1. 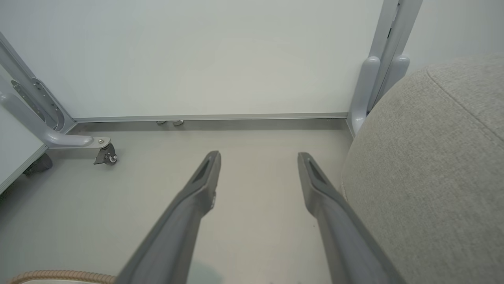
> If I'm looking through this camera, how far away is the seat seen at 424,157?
167mm
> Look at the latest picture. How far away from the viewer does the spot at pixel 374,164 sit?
235mm
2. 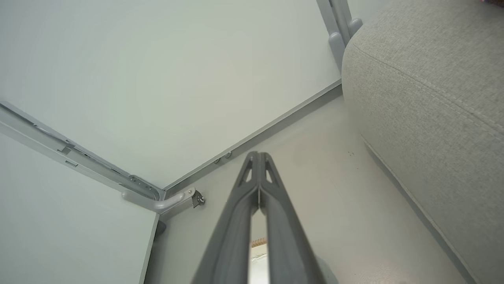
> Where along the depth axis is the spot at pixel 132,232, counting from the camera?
709mm
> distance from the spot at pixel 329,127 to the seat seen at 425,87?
472mm
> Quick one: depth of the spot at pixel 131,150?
774mm
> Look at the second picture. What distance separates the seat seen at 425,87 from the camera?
210mm
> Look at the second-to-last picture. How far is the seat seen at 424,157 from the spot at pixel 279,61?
382mm
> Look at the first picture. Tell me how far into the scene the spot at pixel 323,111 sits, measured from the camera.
561mm
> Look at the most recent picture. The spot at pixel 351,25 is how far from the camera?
563mm
